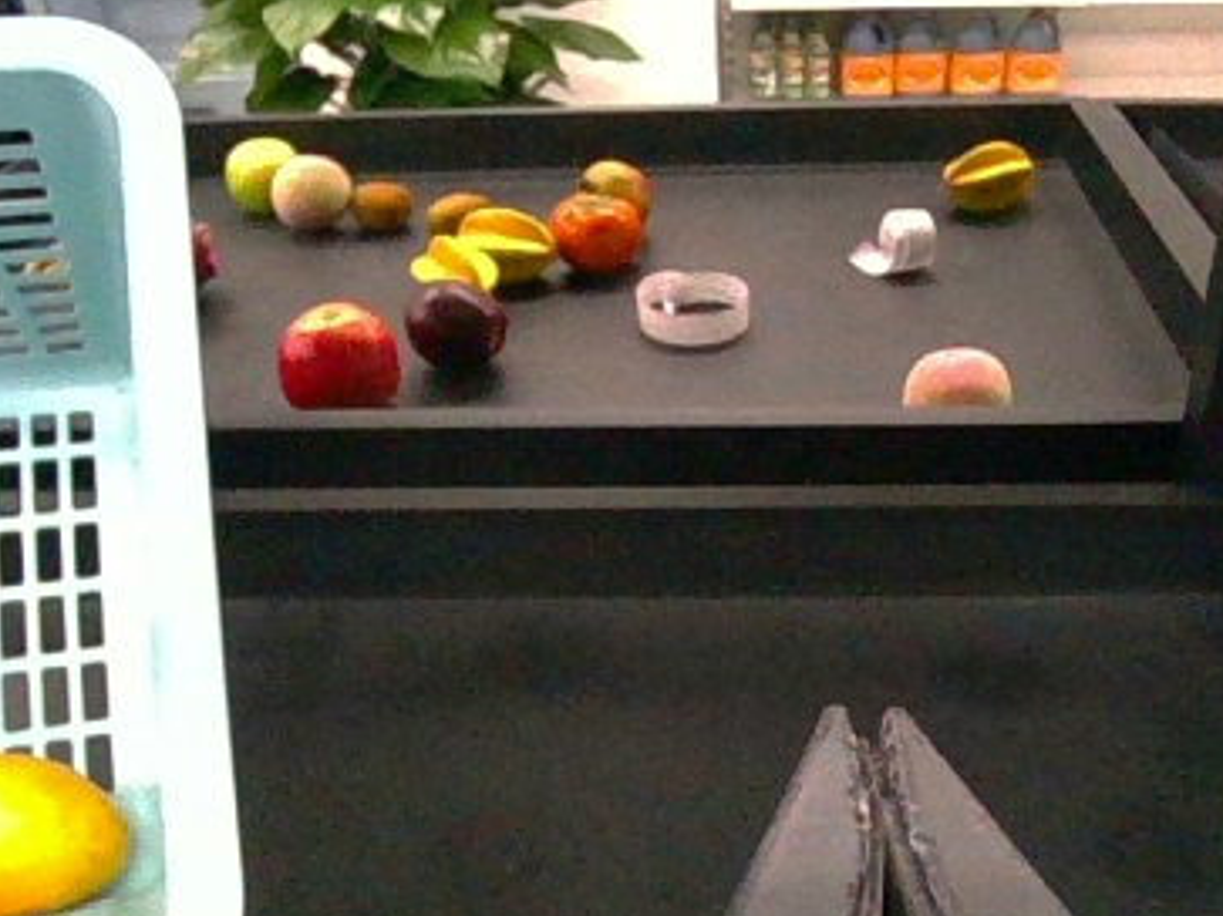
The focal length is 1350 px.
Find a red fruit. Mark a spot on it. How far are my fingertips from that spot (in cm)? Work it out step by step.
Where the fingertips would meet: pixel (828, 741), depth ≈ 10.0 cm
Red fruit: pixel (335, 348), depth ≈ 102.7 cm
Forward = object depth - fingertip depth = 102.7 - 10.0 = 92.7 cm
Right of the fingertips ≈ -30.5 cm
Down from the fingertips ≈ -9.2 cm
Straight-line distance = √(forward² + right² + down²) = √(92.7² + (-30.5)² + (-9.2)²) = 98.0 cm
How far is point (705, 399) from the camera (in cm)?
106.7
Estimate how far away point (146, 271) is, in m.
0.373
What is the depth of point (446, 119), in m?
1.570
